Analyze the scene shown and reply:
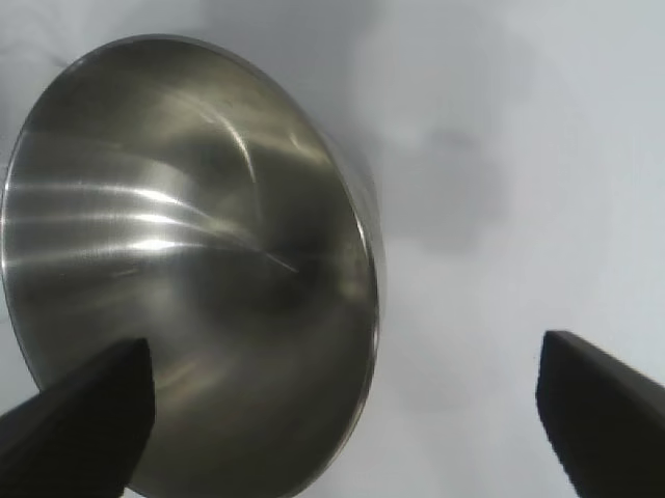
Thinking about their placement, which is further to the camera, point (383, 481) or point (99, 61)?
point (383, 481)

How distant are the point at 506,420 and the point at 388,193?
0.121 m

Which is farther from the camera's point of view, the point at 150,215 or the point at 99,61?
the point at 150,215

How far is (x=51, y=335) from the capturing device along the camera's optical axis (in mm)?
250

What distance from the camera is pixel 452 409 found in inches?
10.24

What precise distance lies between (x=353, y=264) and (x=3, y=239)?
0.159 meters

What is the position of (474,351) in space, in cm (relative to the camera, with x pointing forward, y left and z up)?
(25.5, -6.6, -5.4)

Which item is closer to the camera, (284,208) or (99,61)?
(99,61)

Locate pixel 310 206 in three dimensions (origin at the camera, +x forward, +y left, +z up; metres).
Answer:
(0.268, 0.013, 0.015)

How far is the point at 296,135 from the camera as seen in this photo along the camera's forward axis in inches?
10.22

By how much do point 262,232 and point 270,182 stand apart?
0.089 feet

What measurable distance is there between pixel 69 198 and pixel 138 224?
3.7cm

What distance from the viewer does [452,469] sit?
262 mm

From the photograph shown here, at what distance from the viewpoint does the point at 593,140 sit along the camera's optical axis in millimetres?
231

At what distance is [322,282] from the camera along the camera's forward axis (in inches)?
10.54

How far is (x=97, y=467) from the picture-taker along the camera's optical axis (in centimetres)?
9.7

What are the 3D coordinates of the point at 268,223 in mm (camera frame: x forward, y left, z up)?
(278, 35, 7)

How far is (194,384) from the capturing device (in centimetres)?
26.6

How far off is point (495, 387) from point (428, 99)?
0.141m

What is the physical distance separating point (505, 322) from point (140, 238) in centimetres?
18.9

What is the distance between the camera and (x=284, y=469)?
20.3 centimetres
